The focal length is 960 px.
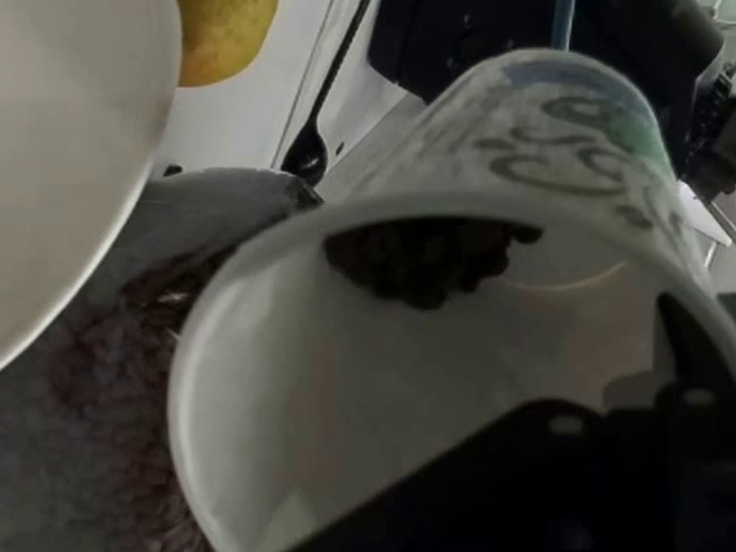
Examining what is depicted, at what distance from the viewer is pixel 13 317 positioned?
0.21 metres

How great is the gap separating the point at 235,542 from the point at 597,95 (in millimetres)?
104

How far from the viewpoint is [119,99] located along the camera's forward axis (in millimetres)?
196

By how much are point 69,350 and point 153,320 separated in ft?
0.11

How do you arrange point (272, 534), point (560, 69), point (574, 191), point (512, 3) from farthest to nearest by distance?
point (512, 3)
point (560, 69)
point (272, 534)
point (574, 191)

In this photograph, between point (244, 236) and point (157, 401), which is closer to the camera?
point (157, 401)

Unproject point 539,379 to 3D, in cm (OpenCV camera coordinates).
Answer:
(3.7, 2.2, 20.6)

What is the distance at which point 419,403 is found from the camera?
20.0 cm

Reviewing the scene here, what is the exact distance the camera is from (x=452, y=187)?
0.14 metres

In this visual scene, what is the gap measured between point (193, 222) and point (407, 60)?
0.30 m

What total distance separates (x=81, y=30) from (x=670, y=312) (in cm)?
11.5

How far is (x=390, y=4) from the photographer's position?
649 mm

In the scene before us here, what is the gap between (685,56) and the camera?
0.58 m

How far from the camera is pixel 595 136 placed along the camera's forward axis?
0.16 meters

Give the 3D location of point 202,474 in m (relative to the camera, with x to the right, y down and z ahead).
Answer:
(-0.025, 0.031, 0.160)

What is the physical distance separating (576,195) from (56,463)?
12.23 inches

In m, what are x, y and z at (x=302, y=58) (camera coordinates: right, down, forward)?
(-0.038, -0.130, 0.582)

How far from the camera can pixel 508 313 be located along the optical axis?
0.22 metres

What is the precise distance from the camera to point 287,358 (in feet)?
0.60

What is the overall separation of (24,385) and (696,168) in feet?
1.41

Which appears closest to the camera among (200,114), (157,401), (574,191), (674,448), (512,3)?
(674,448)

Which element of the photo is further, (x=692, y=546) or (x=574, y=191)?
(x=574, y=191)

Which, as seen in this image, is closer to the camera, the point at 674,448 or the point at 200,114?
the point at 674,448
